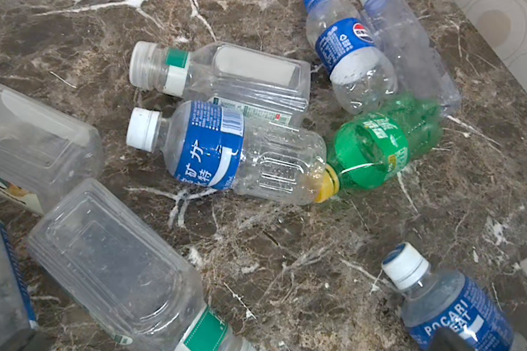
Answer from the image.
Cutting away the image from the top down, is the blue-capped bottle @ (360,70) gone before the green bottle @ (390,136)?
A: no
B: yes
B
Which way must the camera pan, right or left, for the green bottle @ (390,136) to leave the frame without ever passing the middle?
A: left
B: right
A
